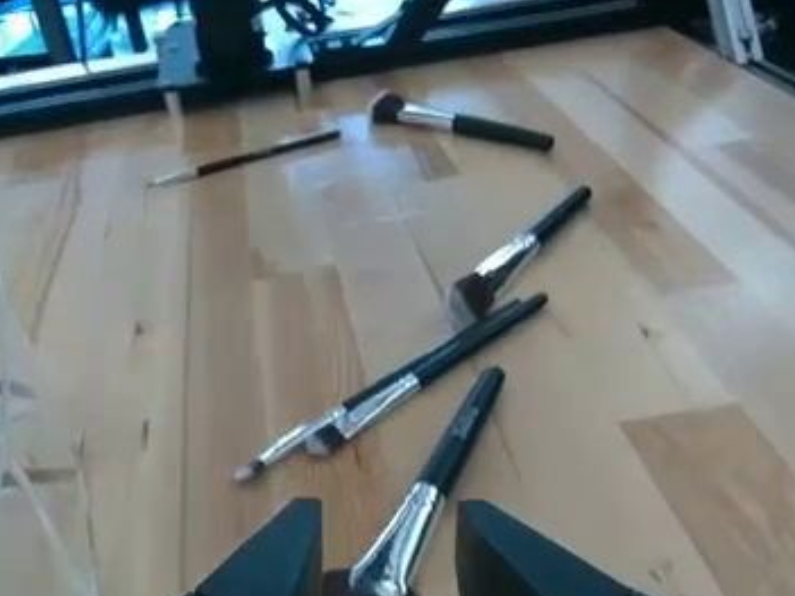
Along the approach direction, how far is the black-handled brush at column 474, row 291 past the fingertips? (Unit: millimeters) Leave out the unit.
234

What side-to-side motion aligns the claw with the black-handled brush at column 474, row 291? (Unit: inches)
right by 2.2

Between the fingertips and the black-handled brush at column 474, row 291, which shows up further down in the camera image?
The fingertips

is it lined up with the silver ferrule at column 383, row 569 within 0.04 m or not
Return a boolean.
False

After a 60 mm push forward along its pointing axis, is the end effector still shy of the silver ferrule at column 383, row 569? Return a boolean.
True

